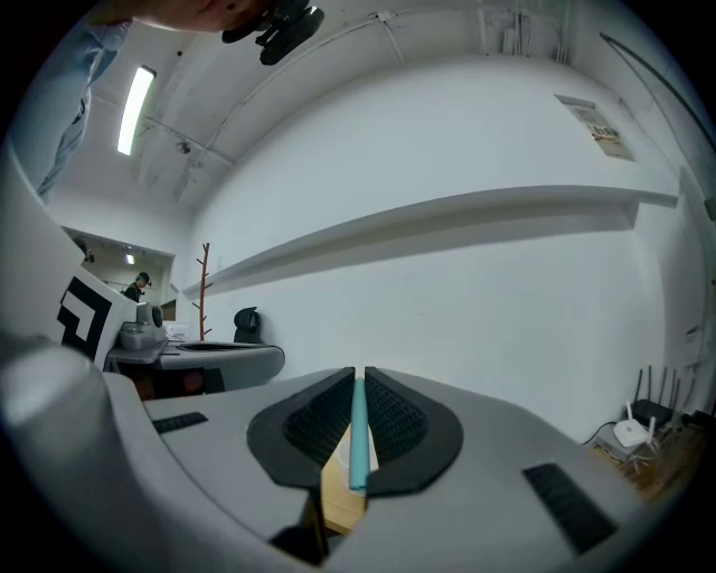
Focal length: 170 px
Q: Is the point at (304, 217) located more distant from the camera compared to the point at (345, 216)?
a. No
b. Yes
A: b
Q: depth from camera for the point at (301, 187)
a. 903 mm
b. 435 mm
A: a
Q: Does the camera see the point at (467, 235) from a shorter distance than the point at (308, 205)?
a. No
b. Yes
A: b
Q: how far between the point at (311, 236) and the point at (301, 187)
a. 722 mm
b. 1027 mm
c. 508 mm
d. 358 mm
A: d
